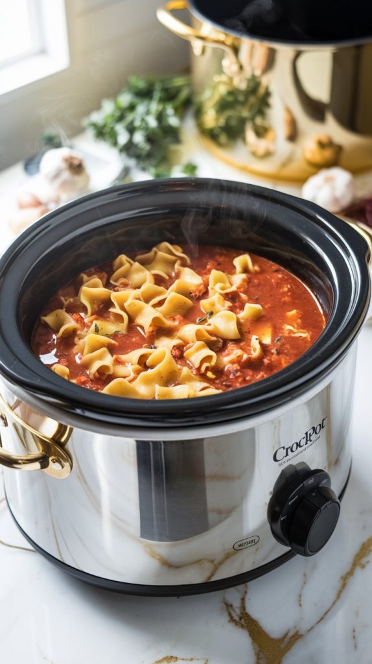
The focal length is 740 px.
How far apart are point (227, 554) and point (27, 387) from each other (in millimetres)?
537

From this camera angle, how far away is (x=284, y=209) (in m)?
1.83

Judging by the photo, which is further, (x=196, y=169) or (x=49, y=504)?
(x=196, y=169)

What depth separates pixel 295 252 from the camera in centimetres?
185

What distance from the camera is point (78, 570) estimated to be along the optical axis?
1564 mm

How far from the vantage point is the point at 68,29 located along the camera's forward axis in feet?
10.3

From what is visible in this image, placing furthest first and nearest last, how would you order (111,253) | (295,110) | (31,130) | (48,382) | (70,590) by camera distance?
1. (31,130)
2. (295,110)
3. (111,253)
4. (70,590)
5. (48,382)

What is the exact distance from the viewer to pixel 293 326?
69.9 inches

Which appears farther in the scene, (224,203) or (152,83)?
(152,83)

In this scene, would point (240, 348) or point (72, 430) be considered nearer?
point (72, 430)

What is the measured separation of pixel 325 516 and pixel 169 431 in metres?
0.41

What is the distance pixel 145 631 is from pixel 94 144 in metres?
2.20

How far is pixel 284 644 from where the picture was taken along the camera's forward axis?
1516 mm

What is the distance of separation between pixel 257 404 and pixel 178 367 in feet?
1.38

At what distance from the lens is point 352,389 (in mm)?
1630

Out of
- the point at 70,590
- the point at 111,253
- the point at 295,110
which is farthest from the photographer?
the point at 295,110

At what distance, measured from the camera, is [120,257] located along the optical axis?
1.97 m

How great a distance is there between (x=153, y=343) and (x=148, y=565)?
521mm

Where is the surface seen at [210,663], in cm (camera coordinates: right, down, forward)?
(5, 66, 149)

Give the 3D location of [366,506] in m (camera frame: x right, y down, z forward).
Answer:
(0.44, 0.42, 1.80)

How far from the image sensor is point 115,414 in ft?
4.13

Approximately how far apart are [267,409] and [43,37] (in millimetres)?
2528

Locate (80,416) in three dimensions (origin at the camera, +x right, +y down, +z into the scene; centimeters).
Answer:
(-18, 15, 129)
